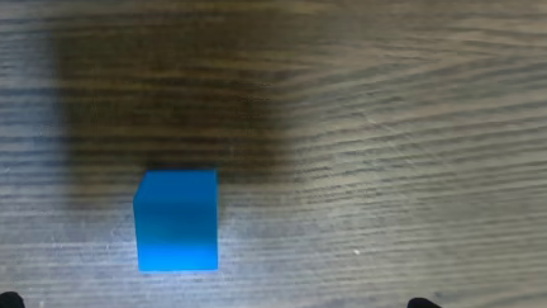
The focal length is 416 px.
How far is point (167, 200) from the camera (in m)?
0.12
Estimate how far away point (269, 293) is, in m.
0.17
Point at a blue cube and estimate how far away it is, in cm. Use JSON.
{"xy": [178, 218], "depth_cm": 12.6}
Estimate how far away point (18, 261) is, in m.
0.16
